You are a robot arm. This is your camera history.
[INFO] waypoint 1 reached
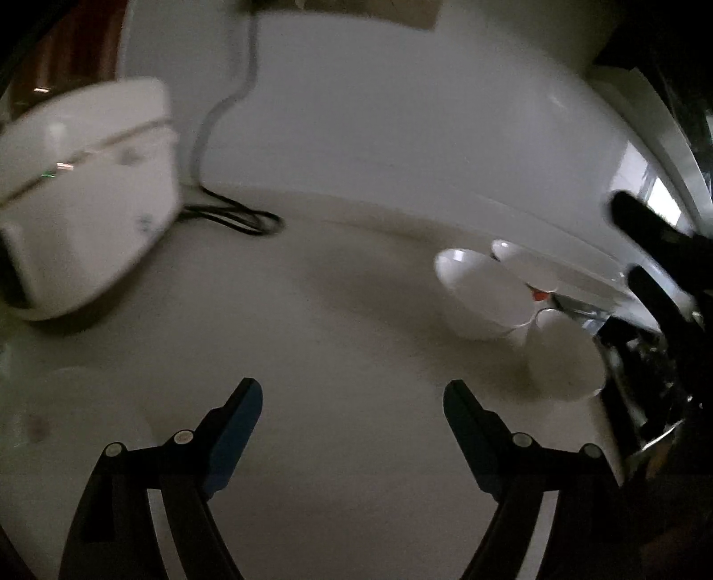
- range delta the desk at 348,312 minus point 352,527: 13.5 cm.
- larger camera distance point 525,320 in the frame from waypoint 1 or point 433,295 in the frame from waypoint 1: Point 433,295 in the frame from waypoint 1.
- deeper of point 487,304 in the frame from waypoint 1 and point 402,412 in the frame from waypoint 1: Point 487,304 in the frame from waypoint 1.
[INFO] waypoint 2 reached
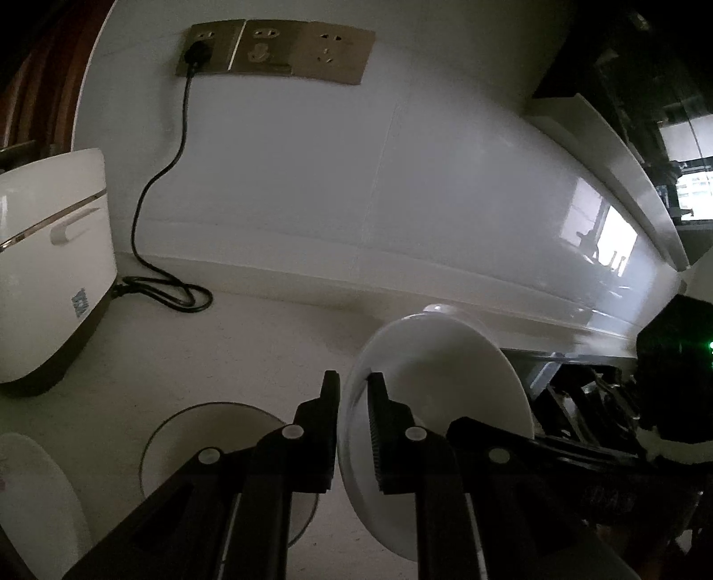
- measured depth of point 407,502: 10.8 cm.
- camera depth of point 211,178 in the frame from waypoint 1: 34.4 cm.
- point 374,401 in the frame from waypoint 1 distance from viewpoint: 19.9 cm.
